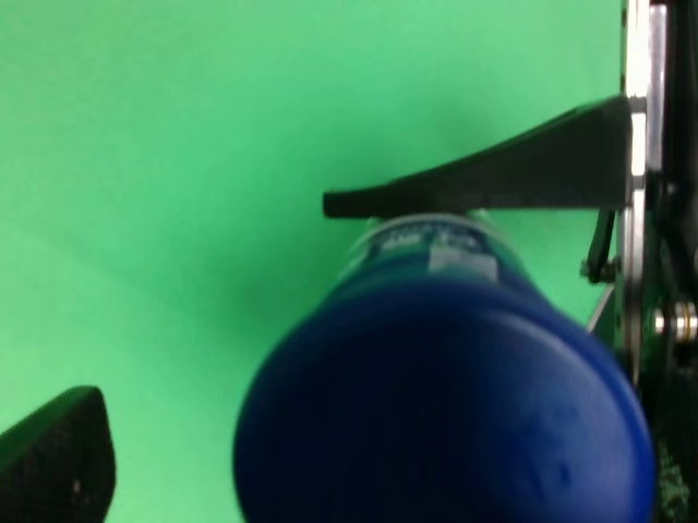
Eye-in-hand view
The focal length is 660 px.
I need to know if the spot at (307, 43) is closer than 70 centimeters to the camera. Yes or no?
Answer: yes
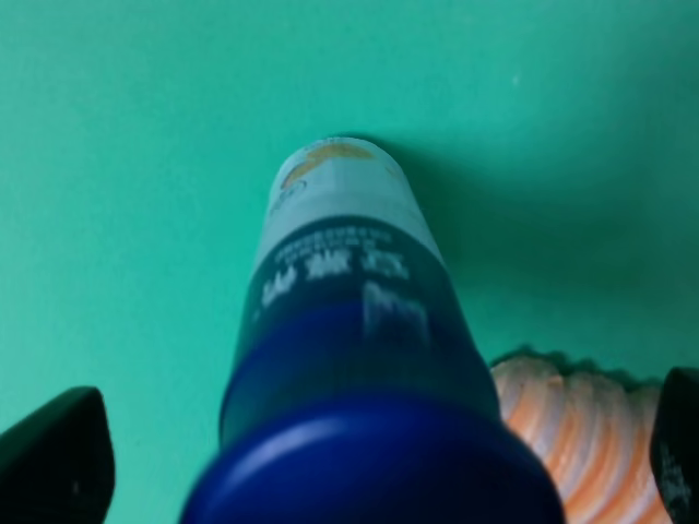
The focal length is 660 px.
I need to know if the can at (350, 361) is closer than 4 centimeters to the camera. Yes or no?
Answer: no
